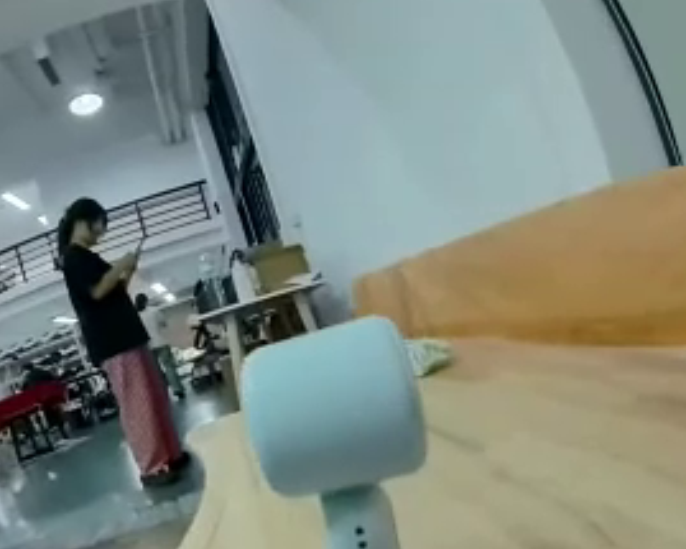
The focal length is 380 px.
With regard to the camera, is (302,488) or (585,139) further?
(585,139)

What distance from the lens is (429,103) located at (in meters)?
1.103

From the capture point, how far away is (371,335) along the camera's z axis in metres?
0.129

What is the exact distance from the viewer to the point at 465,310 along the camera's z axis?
105.3 centimetres

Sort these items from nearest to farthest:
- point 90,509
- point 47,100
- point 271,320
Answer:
point 90,509 → point 271,320 → point 47,100

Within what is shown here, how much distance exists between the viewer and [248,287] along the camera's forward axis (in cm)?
168.4

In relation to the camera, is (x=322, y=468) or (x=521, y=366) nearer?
(x=322, y=468)

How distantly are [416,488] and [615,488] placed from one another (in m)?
0.169

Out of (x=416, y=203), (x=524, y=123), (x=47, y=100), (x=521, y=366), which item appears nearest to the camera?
(x=521, y=366)

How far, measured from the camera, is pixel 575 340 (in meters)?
0.728

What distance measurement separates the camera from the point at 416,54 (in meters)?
1.091

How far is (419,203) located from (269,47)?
1.535 m

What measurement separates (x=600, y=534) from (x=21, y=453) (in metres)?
4.821

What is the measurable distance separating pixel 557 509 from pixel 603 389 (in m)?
0.278

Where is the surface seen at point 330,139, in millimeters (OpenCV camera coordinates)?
(-47, -598, 1775)

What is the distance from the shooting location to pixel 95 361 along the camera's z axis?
5.271 feet

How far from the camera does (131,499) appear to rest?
59.31 inches

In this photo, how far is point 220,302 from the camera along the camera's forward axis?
171.3cm

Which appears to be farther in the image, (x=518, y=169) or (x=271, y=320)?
(x=271, y=320)

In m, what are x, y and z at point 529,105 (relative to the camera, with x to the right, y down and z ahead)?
(0.379, -0.357, 0.800)

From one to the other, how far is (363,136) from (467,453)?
1316mm

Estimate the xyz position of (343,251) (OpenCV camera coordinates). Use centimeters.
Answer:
(0.1, -11.2, 194.0)

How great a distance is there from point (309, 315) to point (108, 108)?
5684 millimetres
